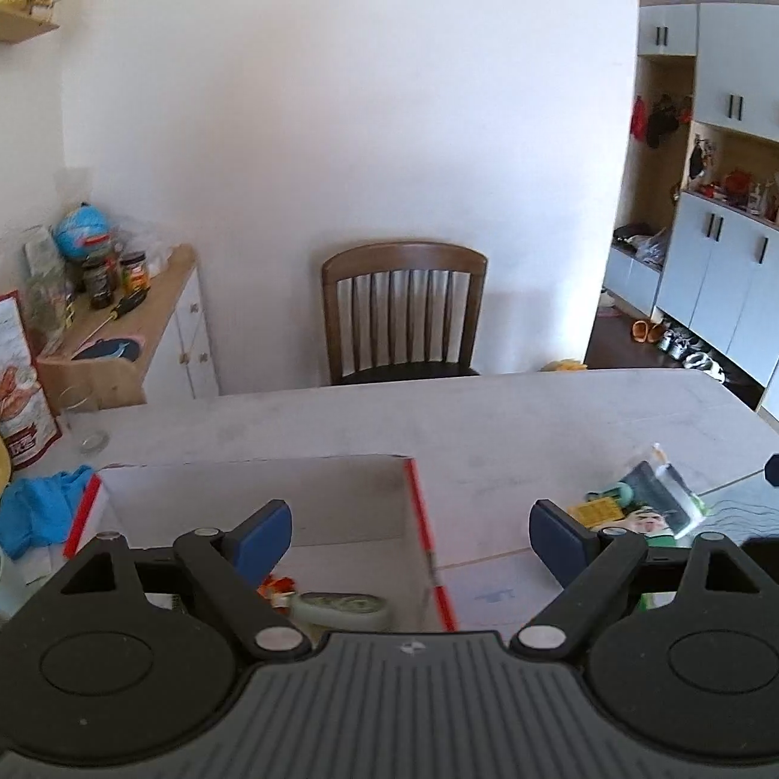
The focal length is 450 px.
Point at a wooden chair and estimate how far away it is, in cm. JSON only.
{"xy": [404, 312], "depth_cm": 124.5}
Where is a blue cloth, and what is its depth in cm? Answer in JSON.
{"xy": [39, 510], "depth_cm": 34.5}
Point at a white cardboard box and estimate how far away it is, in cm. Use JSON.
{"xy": [248, 498], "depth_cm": 36.0}
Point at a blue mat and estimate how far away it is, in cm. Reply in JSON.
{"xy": [776, 516], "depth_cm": 44.0}
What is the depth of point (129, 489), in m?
0.333
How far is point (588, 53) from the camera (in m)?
0.951
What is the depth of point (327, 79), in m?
0.881
